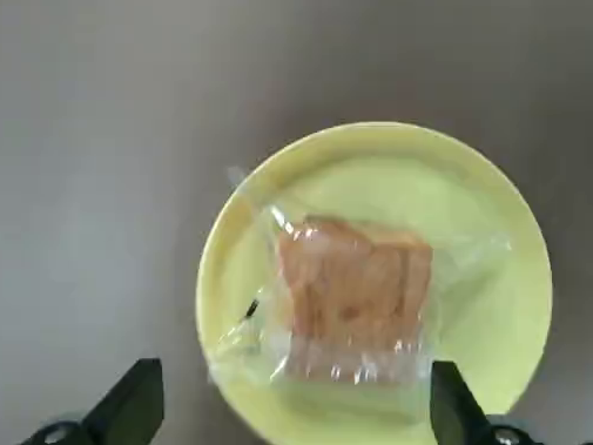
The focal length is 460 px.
Input: How far away from the viewer does the surface at [370, 9] sit? Answer in a sentence.
Output: Looking through the camera, the surface at [370, 9] is about 246 mm away.
Input: How much distance separates the camera from the surface at [530, 267]? Tell me briefly.
Output: The scene depth at the surface at [530, 267] is 239 mm.
Input: Please give distance of the surface at [480, 323] from the surface at [254, 334]. Answer in a sentence.
Output: The segment joining the surface at [480, 323] and the surface at [254, 334] has a length of 128 mm.
Input: Camera-to-surface at [121, 36] range? Answer in a sentence.
Output: The surface at [121, 36] appears at a camera distance of 251 mm.
